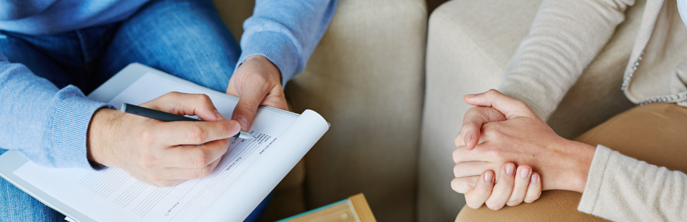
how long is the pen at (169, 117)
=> ~133 millimeters.
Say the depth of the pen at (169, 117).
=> ~453 millimeters.
